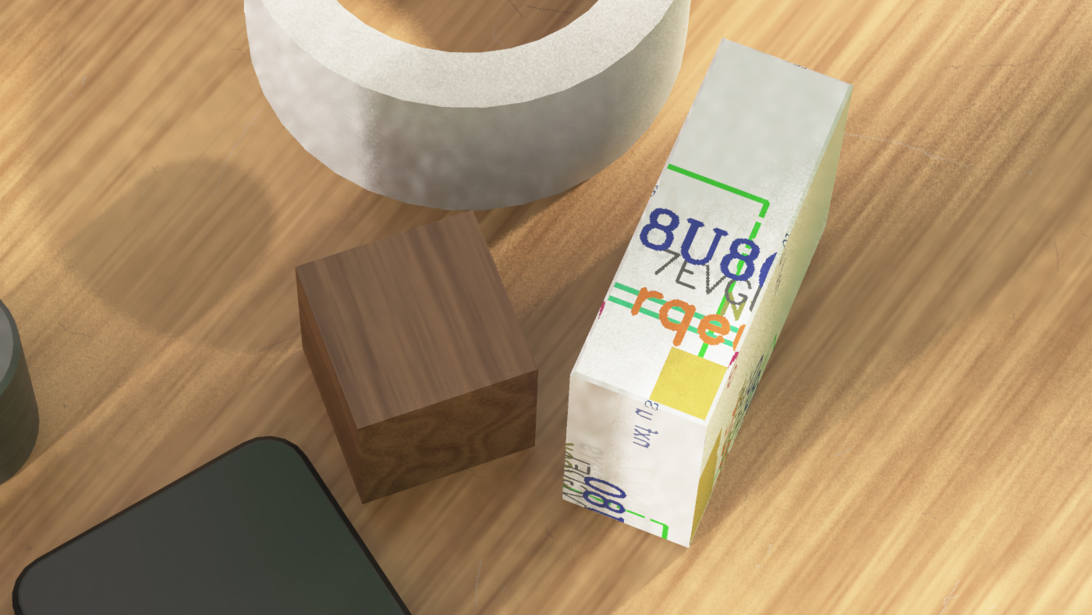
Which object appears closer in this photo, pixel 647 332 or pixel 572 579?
pixel 647 332

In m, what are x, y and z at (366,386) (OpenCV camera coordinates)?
(-0.038, 0.017, 0.758)

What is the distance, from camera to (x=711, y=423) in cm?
73.5

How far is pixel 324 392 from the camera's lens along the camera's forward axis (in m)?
0.79

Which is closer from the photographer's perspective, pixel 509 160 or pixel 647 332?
pixel 647 332

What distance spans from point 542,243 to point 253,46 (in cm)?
8.0

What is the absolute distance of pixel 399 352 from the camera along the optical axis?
30.00 inches

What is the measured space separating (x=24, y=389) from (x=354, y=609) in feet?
0.28

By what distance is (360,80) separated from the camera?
2.565 feet

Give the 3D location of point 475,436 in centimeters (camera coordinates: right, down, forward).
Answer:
(-1.5, 2.8, 78.0)

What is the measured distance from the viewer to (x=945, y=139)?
0.83 metres

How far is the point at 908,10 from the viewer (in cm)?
84.8

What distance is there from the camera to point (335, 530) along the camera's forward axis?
77.9 centimetres

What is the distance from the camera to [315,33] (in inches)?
30.97

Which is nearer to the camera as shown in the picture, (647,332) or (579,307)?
(647,332)

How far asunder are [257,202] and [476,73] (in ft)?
0.23

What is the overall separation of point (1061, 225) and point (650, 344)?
134 millimetres
